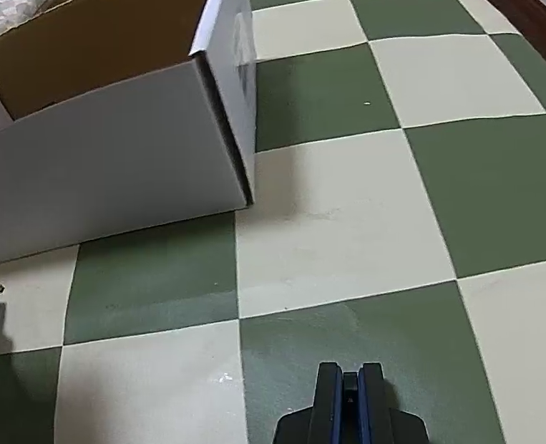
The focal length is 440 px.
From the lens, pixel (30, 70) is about 243 mm away.
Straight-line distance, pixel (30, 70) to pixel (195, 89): 180 mm.
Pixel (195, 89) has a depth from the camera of 136 mm.
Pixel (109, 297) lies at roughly 170 mm from the camera.
